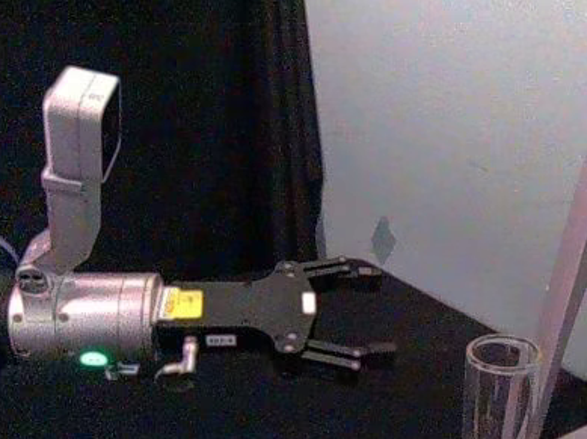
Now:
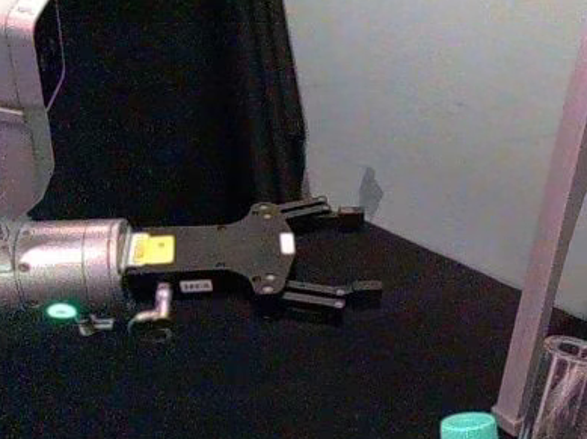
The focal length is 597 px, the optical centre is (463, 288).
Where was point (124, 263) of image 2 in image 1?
[155, 316]
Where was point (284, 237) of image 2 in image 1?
[306, 296]
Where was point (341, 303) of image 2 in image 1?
[357, 365]
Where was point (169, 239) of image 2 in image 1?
[198, 294]
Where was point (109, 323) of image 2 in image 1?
[134, 369]
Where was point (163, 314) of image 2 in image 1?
[189, 367]
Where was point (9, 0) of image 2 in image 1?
[82, 87]
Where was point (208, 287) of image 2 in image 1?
[232, 342]
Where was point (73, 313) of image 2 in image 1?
[104, 361]
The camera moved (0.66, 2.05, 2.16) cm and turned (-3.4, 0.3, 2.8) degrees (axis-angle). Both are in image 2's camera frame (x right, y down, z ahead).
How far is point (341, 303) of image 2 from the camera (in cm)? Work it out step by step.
In image 1: (357, 365)
Lens distortion: small
Without the rotation = (357, 365) rotated by (3.4, -0.3, -2.8) degrees = (357, 334)
Parallax in y = 334 - 303 = 31 px
Pixels from centre = 334 - 288 = 46 px
Depth = (focal length · move down - pixels from centre · move ahead) / parallax = (597 · 2.05 - 46 · 2.16) / 31 = (1223.85 - 99.36) / 31 = 1124.49 / 31 = 36.3 cm
